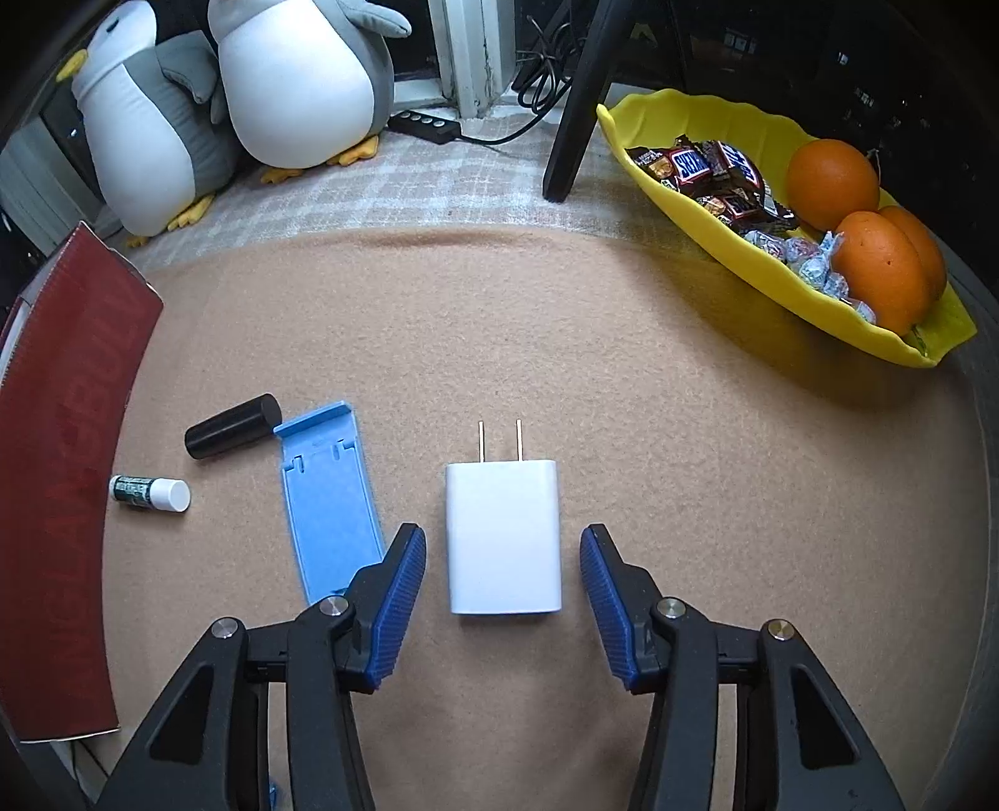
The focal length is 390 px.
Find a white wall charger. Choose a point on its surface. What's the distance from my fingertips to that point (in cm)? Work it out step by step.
Where the fingertips would meet: pixel (504, 539), depth ≈ 12.9 cm
White wall charger: pixel (504, 567), depth ≈ 10.9 cm
Ahead = object depth - fingertip depth = 10.9 - 12.9 = -2.0 cm
Right of the fingertips ≈ 0.0 cm
Down from the fingertips ≈ 0.3 cm
Total distance = sqrt(ahead^2 + right^2 + down^2) = sqrt((-2.0)^2 + 0.0^2 + 0.3^2) = 2.0 cm
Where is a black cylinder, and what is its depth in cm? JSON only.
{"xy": [251, 420], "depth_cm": 13.6}
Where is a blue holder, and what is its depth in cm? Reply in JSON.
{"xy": [334, 528], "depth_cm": 13.2}
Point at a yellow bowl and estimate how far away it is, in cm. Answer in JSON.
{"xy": [654, 119], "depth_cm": 16.2}
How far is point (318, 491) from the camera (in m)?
0.14
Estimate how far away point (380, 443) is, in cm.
14.6
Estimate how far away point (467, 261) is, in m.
0.17
